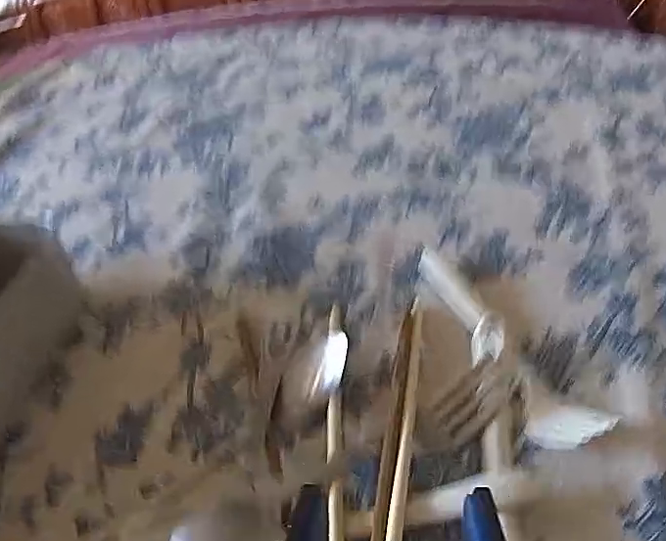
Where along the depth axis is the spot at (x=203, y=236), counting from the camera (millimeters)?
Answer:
375mm
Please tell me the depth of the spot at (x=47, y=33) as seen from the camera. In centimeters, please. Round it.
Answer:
156cm
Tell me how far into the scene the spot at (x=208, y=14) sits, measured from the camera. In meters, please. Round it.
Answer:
1.35m
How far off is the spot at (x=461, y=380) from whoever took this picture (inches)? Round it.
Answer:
10in
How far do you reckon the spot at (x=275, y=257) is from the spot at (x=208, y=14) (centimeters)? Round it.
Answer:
121cm
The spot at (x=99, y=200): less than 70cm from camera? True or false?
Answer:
True
